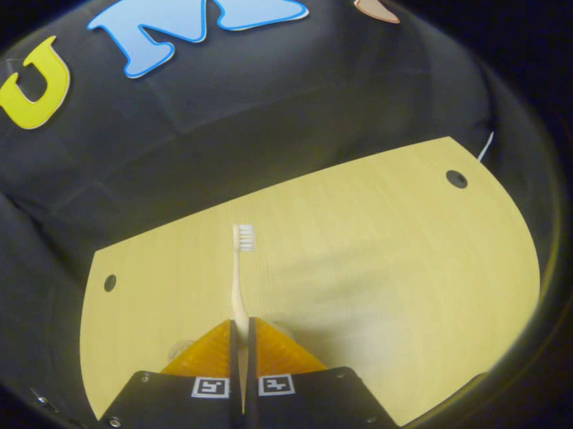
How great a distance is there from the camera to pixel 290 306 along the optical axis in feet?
0.845

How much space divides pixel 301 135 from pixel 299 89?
0.110 meters

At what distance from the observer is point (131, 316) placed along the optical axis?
26.8cm

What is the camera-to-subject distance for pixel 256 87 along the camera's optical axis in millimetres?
342

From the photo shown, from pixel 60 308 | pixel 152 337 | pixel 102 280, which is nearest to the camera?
pixel 152 337

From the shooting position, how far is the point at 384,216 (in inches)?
12.54

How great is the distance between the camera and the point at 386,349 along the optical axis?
0.625ft

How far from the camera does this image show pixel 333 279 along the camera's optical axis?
0.271 meters

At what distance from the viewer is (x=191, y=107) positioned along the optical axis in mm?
350

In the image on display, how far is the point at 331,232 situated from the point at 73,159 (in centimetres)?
63.8

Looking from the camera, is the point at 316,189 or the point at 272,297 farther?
the point at 316,189

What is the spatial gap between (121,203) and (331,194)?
1.749ft

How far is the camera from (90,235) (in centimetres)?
54.1

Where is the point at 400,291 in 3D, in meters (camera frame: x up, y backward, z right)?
(-0.101, -0.237, 0.153)

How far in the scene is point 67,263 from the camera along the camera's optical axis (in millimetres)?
540

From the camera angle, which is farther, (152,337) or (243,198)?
(243,198)

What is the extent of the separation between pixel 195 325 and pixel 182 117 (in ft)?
1.395

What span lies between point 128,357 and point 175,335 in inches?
4.67

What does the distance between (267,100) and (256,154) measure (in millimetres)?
131

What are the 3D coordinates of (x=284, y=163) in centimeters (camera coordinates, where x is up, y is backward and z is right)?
(12.2, -45.5, 0.1)

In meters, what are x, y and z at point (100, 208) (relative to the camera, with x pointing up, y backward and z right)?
(0.041, -0.475, -0.538)

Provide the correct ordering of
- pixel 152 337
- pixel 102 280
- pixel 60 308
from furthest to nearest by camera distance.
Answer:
pixel 60 308, pixel 102 280, pixel 152 337
